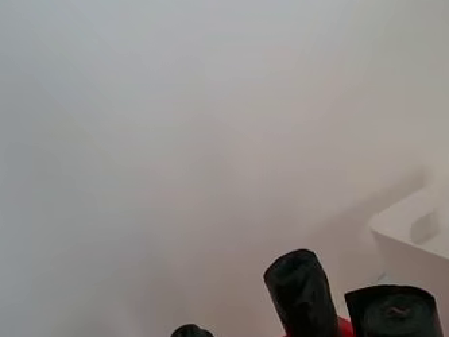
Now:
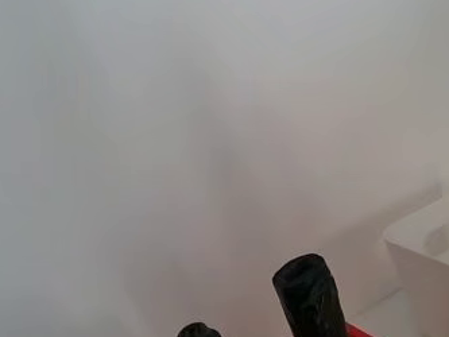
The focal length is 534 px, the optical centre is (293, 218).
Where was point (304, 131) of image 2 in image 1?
[287, 121]
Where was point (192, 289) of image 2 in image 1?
[178, 285]
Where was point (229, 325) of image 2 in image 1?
[220, 323]
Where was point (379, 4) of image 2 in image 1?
out of view
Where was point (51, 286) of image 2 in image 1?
[33, 289]
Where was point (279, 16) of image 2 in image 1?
[260, 3]
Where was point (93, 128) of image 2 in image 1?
[71, 124]
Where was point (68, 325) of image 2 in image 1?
[51, 328]
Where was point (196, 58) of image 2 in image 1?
[175, 48]
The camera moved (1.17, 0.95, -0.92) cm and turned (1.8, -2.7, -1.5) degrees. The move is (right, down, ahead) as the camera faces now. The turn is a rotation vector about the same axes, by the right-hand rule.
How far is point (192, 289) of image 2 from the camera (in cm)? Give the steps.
Match in image 1: (178, 285)
Lens distortion: small
Corrected for the turn = (178, 285) rotated by (-1.8, 2.7, 1.5) degrees = (202, 299)
Parallax in x = 202 − 192 = 10 px
Pixels from centre = 202 − 293 = -91 px
Depth = (focal length × move right − pixels from centre × move ahead) ÷ parallax = (534 × 1.17 − (-91) × (-0.92)) ÷ 10 = (624.78 − 83.72) ÷ 10 = 541.06 ÷ 10 = 54.1 cm
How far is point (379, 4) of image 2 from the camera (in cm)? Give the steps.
Match in image 1: out of view, so can't triangulate
Depth ≈ 58.1 cm
